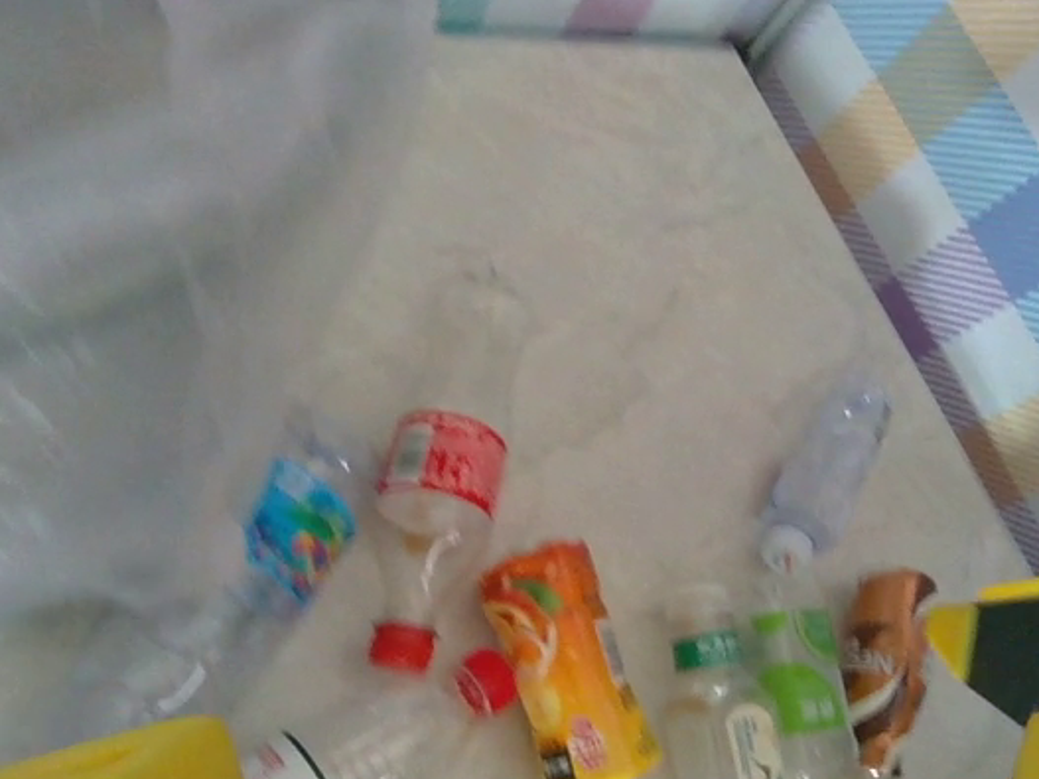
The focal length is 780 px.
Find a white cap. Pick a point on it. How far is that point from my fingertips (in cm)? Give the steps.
Where the fingertips would meet: pixel (626, 757), depth ≈ 9.3 cm
White cap: pixel (785, 549), depth ≈ 51.9 cm
Ahead = object depth - fingertip depth = 51.9 - 9.3 = 42.6 cm
Right of the fingertips ≈ 11.0 cm
Down from the fingertips ≈ 2.2 cm
Straight-line distance = √(ahead² + right² + down²) = √(42.6² + 11.0² + 2.2²) = 44.1 cm
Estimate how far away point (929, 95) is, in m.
0.731
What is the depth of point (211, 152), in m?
0.142
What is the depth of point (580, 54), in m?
0.662
